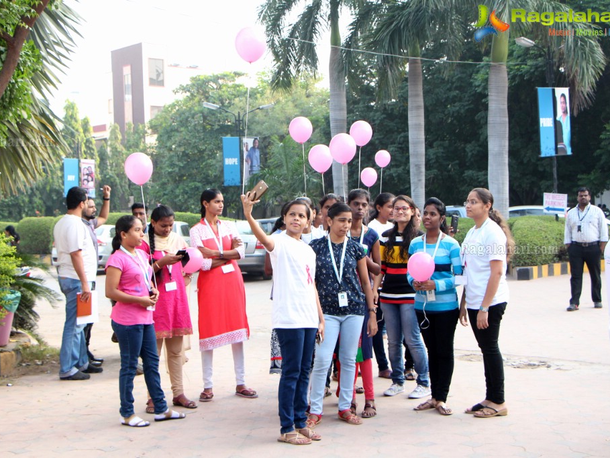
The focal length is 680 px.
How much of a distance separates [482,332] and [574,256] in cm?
634

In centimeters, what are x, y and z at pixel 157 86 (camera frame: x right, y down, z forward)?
(-1531, -1472, 7031)

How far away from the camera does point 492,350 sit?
5212mm

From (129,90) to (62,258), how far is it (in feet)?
221

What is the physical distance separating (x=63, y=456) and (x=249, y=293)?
9808mm

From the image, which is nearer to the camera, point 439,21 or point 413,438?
point 413,438

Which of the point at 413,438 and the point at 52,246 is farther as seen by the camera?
the point at 52,246

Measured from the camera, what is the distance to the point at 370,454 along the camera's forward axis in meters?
4.48

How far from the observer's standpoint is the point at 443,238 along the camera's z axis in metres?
5.66

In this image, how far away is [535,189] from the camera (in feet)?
85.7

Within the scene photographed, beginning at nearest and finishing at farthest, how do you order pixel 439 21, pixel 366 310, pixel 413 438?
pixel 413 438, pixel 366 310, pixel 439 21

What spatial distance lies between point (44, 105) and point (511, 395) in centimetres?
632

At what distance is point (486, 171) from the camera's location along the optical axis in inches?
1038

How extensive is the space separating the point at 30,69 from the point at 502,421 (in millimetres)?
5158

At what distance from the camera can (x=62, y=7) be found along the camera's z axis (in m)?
8.20

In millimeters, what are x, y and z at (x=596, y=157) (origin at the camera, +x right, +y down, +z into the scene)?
(10342, -2533, 24371)

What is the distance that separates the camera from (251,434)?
4977 millimetres

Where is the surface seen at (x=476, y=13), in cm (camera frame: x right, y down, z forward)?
(437, -549, 1744)

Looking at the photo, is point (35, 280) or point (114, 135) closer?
point (35, 280)

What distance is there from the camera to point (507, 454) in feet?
14.4

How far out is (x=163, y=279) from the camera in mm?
5764

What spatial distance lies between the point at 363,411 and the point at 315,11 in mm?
16218

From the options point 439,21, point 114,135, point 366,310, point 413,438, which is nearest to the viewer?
point 413,438
